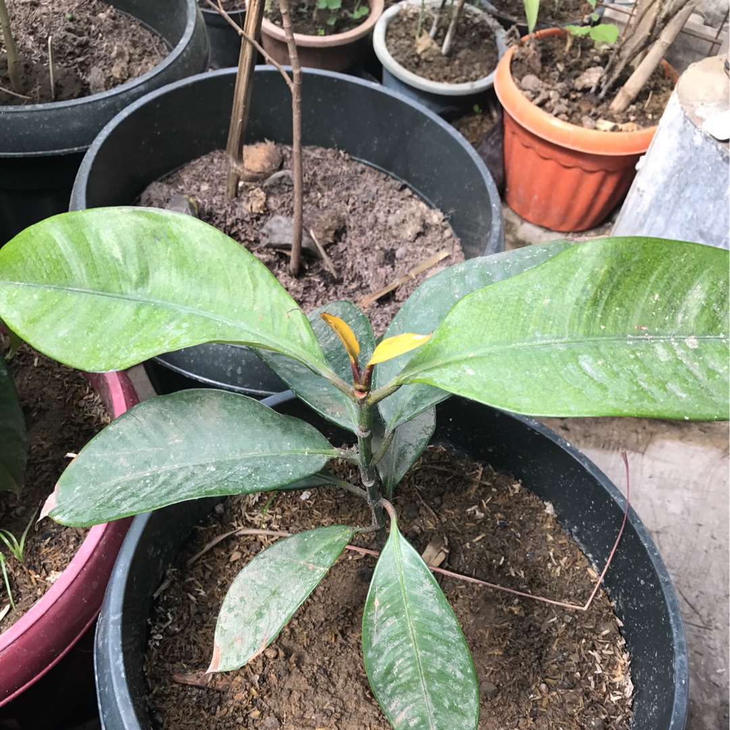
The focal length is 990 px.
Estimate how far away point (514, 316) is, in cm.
54.9
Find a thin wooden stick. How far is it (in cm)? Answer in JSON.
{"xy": [403, 278], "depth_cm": 90.6}
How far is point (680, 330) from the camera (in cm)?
53.8
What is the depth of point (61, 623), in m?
0.696
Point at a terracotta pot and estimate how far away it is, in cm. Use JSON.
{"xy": [562, 161], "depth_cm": 108.4}
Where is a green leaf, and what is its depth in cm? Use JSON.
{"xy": [186, 457], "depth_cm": 61.4}
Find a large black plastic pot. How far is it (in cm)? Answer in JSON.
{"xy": [325, 126], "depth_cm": 99.0}
